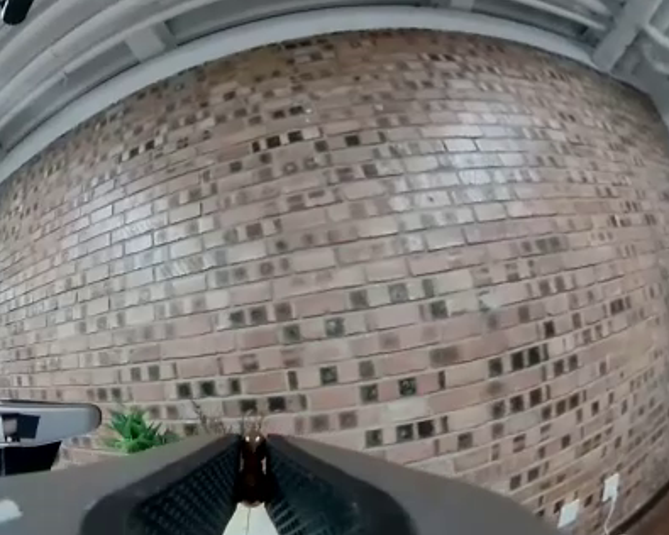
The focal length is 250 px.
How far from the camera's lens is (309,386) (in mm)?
596

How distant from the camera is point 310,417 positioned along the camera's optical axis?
57.5 centimetres

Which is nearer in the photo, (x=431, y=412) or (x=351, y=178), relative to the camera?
(x=431, y=412)

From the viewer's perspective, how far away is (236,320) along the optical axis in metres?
0.62

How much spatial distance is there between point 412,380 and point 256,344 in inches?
16.13

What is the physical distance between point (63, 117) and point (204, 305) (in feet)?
4.83

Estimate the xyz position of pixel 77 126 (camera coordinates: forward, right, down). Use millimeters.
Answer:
(819, -1206, -815)

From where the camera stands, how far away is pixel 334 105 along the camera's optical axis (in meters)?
0.84

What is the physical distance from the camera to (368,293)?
0.67 meters

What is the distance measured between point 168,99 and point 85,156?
0.45m

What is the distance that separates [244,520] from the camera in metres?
0.35

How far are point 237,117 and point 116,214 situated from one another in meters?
0.55

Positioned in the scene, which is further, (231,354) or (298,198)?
(298,198)

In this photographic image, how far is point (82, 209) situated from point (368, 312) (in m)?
1.11

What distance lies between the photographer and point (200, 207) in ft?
2.32

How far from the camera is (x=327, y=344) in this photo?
0.63 meters

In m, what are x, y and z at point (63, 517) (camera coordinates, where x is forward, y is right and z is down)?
(0.016, -0.050, 0.049)

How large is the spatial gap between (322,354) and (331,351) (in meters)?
0.02

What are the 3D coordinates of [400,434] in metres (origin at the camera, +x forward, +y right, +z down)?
(0.581, 0.190, 0.408)

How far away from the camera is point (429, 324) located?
0.66 m
